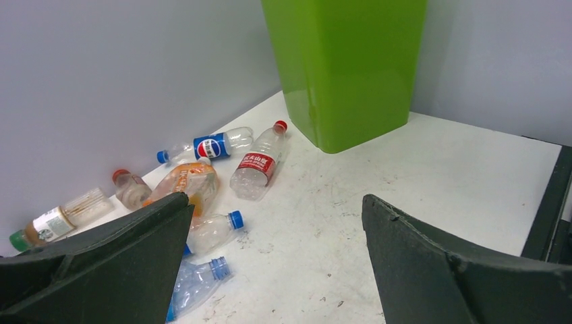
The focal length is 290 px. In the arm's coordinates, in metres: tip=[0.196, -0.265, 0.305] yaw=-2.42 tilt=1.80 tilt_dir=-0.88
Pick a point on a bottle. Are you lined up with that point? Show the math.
Bottle: pixel (251, 178)
Spot straight below the gripper: below the image
Gap right in the image: about -0.102 m
Gap up in the image: about 0.329 m
Image right, in the arm's axes = (cos(yaw), sin(yaw)) = (cos(-2.42), sin(-2.42)) = (-0.751, -0.661)
Image up, in the arm's axes = (-sin(yaw), cos(yaw)) = (0.661, -0.751)
Move = gap right * image right + gap up * image up = -0.102 * (-0.751, -0.661) + 0.329 * (0.661, -0.751) = (0.294, -0.180) m
Target = tip + move = (0.196, -0.265) + (0.294, -0.180) = (0.490, -0.445) m
Length of the move = sqrt(0.294^2 + (-0.180)^2) = 0.345 m
Lined up (within 0.02 m)? 0.345 >= 0.02, so no
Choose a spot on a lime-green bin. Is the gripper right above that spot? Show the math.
Lime-green bin: pixel (346, 42)
Spot straight below the gripper: below the image
Gap right in the image: about 0.101 m
Gap up in the image: about 0.416 m
Image right, in the arm's axes = (cos(yaw), sin(yaw)) = (cos(-2.42), sin(-2.42)) = (-0.751, -0.661)
Image up, in the arm's axes = (-sin(yaw), cos(yaw)) = (0.661, -0.751)
Move = gap right * image right + gap up * image up = 0.101 * (-0.751, -0.661) + 0.416 * (0.661, -0.751) = (0.199, -0.379) m
Target = tip + move = (0.196, -0.265) + (0.199, -0.379) = (0.395, -0.644) m
Length of the move = sqrt(0.199^2 + (-0.379)^2) = 0.428 m
Lined up (within 0.02 m)? 0.428 >= 0.02, so no
